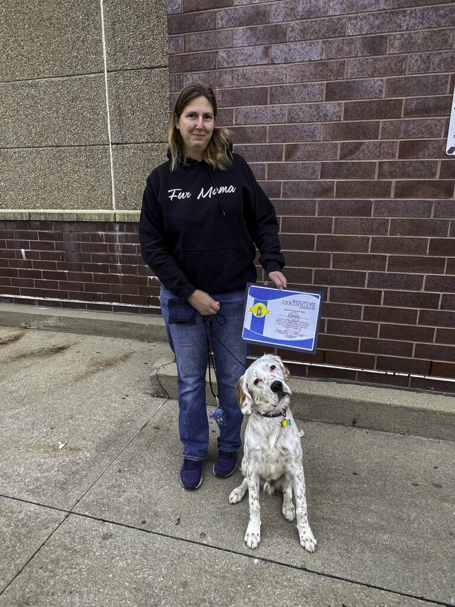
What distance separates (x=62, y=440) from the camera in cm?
298

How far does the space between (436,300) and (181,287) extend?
195 centimetres

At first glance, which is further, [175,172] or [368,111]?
[368,111]

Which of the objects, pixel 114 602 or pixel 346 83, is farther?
pixel 346 83

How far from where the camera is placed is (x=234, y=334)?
8.11 feet

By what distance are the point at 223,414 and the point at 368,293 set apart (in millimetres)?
1480

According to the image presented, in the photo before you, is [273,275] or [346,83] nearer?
[273,275]

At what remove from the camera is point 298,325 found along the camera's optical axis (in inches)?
89.0

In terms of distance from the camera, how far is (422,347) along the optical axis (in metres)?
3.14

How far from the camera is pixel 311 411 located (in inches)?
127

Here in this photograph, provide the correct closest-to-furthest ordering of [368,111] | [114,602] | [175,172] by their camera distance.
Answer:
[114,602], [175,172], [368,111]

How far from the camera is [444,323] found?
121 inches

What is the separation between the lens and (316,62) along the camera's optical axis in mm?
2951

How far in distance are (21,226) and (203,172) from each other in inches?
153

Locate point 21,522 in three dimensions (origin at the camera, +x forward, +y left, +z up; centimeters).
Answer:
(224, 112, -119)

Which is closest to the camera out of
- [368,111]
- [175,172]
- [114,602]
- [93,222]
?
[114,602]

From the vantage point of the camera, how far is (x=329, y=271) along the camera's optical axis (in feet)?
10.6

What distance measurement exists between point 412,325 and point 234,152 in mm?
1914

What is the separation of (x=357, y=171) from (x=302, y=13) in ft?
3.81

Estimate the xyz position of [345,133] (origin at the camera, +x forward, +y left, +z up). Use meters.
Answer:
(2.98, -0.85, 1.23)

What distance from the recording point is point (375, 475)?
261 cm

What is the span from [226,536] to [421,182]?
2580 millimetres

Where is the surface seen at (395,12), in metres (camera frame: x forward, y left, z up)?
(2.74, -1.11, 1.93)
